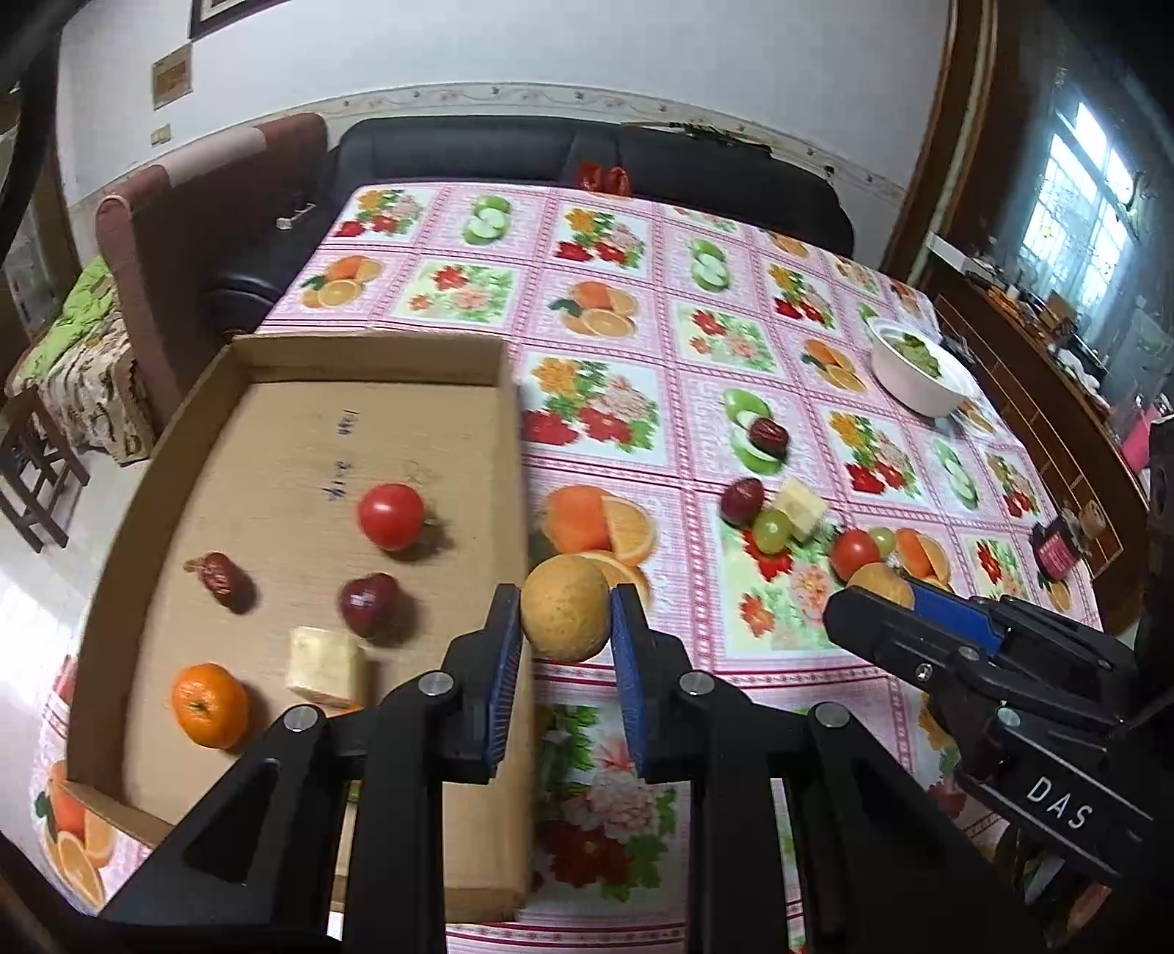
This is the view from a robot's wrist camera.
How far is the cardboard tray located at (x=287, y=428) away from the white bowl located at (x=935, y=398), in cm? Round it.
around 55 centimetres
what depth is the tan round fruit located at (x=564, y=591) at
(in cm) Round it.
around 11 centimetres
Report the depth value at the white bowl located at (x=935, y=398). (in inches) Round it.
around 13 inches
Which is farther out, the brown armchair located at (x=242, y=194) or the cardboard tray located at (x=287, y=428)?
the brown armchair
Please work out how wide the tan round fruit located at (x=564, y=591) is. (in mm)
around 23 millimetres
